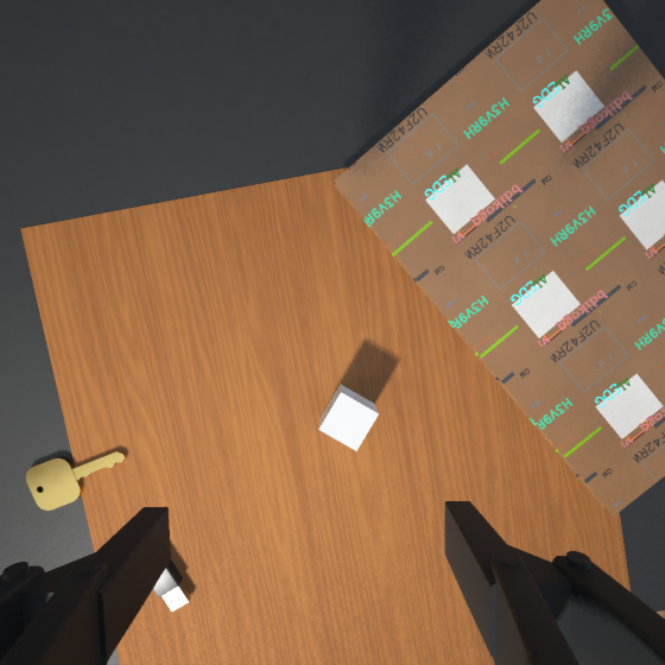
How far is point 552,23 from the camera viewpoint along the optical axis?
0.728 feet

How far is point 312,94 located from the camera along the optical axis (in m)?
0.234

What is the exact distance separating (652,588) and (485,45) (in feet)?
1.079

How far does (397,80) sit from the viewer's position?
234 millimetres

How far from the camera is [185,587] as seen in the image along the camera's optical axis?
254 millimetres

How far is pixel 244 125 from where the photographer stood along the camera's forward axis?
0.236 meters

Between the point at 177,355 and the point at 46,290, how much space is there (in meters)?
0.083

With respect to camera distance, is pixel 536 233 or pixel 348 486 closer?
pixel 536 233

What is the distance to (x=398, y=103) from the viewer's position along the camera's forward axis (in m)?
0.235

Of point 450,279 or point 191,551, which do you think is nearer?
point 450,279

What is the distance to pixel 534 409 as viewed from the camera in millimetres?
236

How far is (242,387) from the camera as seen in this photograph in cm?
24.6

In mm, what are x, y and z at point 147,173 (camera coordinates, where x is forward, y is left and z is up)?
(238, 104, 89)

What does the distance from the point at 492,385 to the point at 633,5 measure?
22.1 centimetres

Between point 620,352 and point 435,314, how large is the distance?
0.337 feet

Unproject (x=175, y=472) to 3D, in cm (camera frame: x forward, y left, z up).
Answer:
(24.9, 9.3, -8.2)
